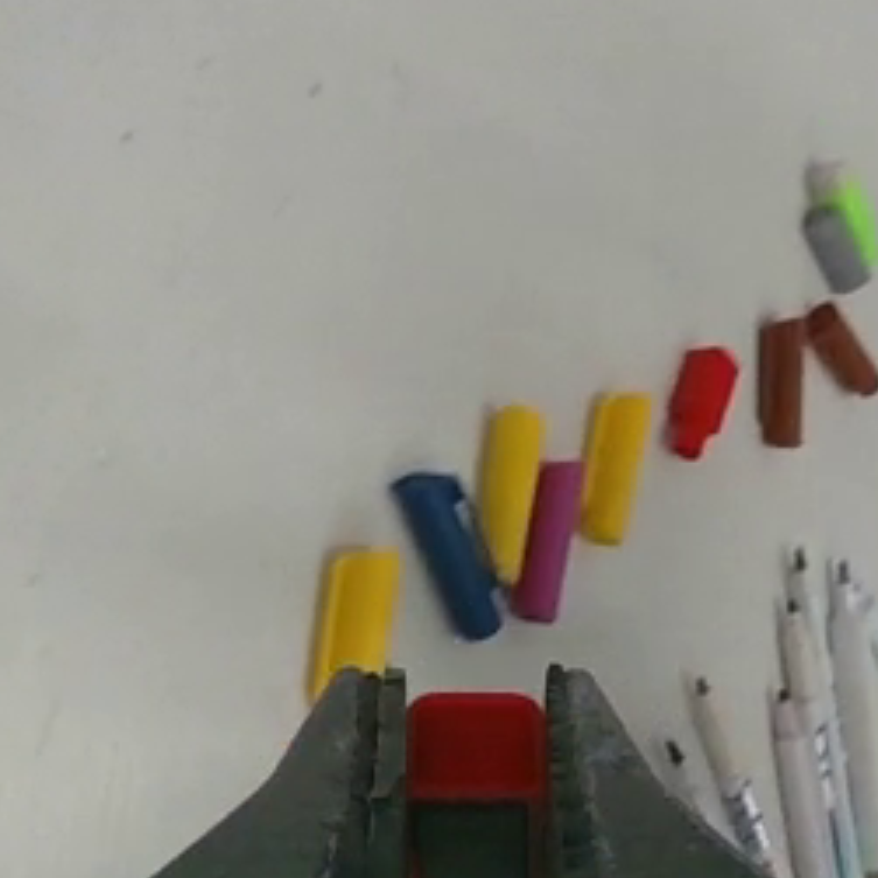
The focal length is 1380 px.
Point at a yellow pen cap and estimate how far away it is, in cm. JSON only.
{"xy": [617, 414], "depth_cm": 36.2}
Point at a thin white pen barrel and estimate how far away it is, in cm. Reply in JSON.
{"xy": [851, 676], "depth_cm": 45.6}
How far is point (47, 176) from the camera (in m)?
0.246
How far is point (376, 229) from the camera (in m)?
0.308
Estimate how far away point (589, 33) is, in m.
0.372
